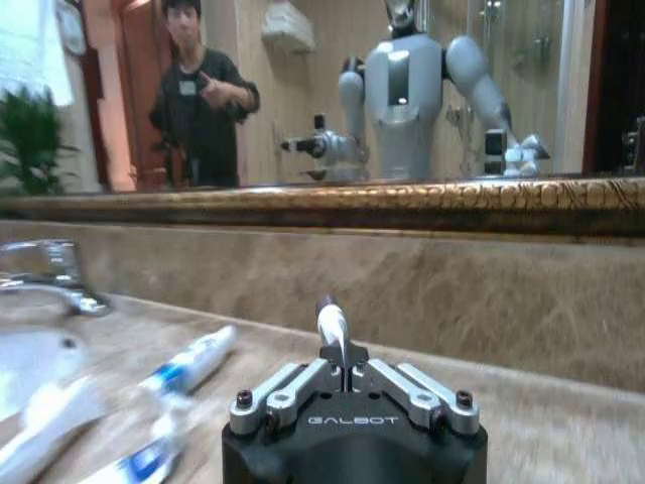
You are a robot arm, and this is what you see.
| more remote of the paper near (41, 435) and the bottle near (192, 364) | The bottle. |
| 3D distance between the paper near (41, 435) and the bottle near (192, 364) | 15 cm. |
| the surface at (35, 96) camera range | 117 cm. |
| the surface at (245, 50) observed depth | 219 cm. |
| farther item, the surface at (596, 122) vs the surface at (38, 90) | The surface at (38, 90). |
